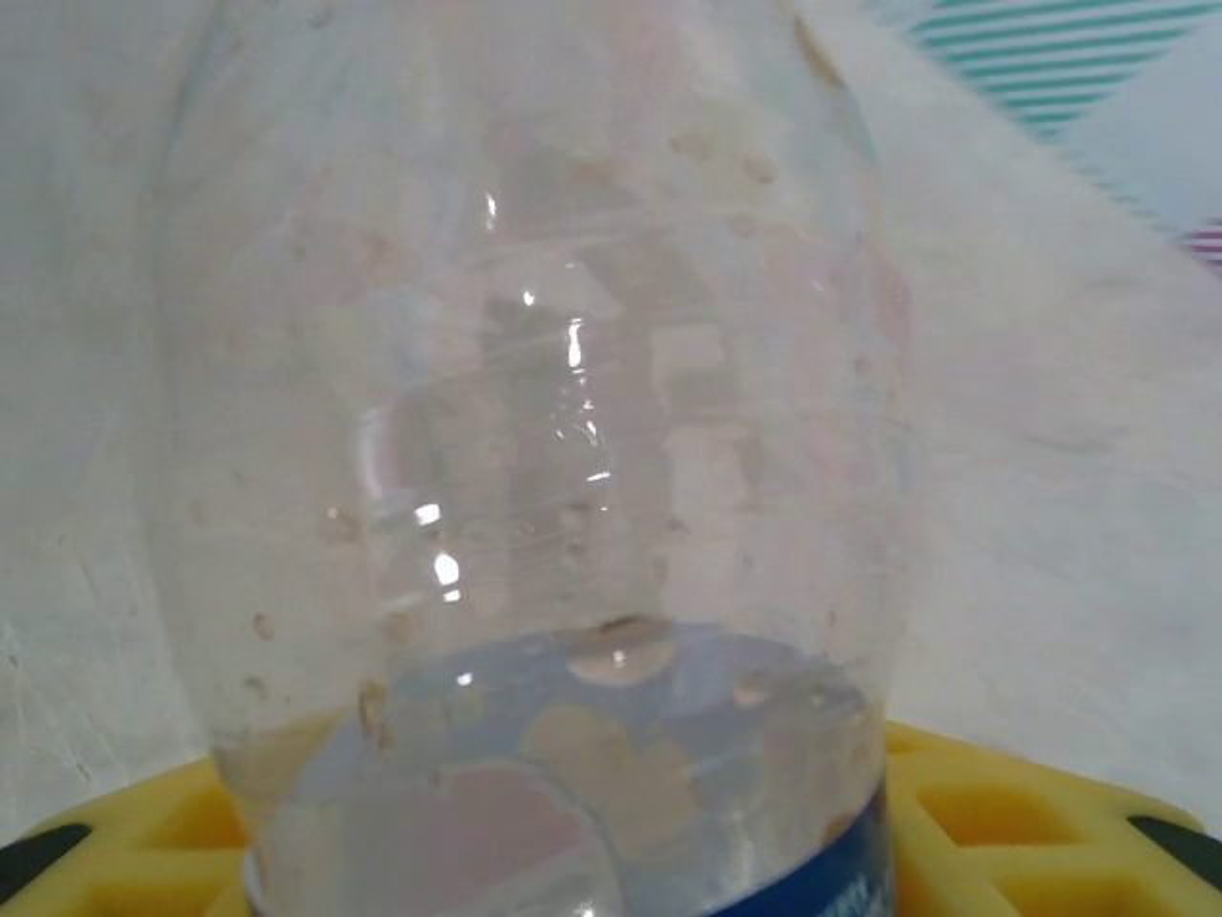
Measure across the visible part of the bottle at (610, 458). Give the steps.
Actual size ≈ 24.8 cm
Edge pixels: (144, 458), (907, 458)
Size in pixels = 907 - 144 = 763 px
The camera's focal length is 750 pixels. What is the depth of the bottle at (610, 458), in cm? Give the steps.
Depth = focal length × actual size / size in pixels = 750 × 24.8 / 763 = 24.4 cm
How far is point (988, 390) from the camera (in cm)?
30.0
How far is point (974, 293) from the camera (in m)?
0.31
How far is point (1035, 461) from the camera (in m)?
0.30
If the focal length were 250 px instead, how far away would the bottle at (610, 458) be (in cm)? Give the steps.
Depth = focal length × actual size / size in pixels = 250 × 24.8 / 763 = 8.1 cm
